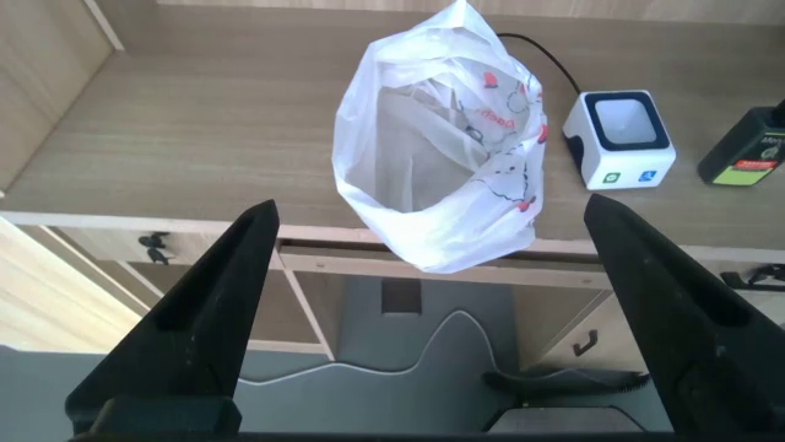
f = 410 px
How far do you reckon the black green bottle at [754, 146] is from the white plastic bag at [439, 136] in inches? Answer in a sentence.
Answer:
The distance separating the black green bottle at [754, 146] and the white plastic bag at [439, 136] is roughly 14.0 inches.
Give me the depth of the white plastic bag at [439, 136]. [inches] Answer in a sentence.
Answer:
Relative to the camera, the white plastic bag at [439, 136] sits at a depth of 21.2 inches.
